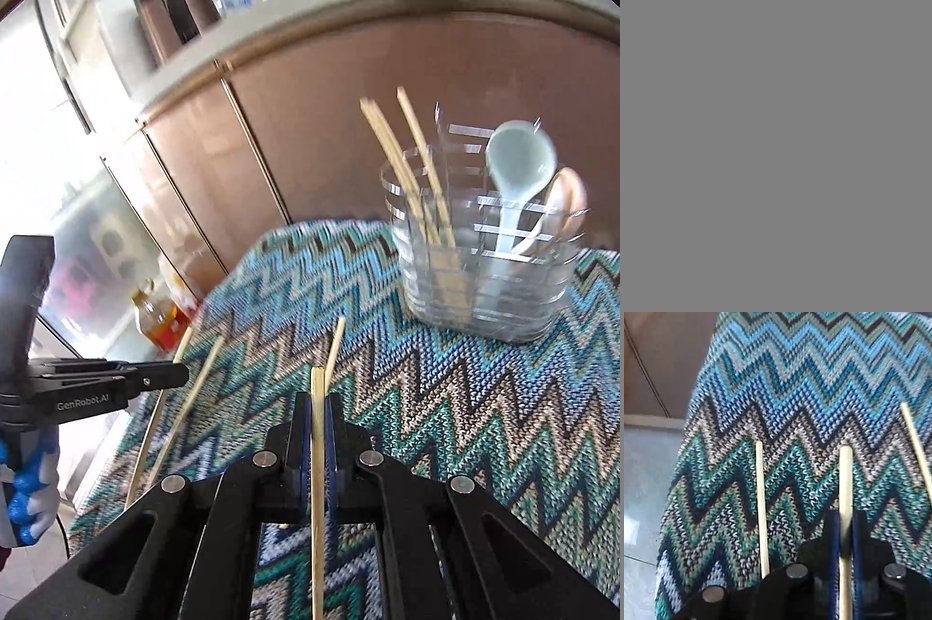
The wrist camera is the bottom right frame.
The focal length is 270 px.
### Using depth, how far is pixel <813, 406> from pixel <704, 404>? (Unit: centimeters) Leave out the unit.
9.7

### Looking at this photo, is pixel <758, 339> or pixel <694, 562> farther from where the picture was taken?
pixel <758, 339>

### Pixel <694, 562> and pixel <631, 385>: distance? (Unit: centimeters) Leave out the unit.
54.8

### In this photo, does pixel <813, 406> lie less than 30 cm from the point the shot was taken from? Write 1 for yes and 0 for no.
1

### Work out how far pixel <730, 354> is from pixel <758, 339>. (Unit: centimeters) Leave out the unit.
3.6

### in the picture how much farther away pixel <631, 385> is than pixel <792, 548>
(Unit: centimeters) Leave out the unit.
38.0

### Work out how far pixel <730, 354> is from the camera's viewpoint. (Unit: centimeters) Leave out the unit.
25.0

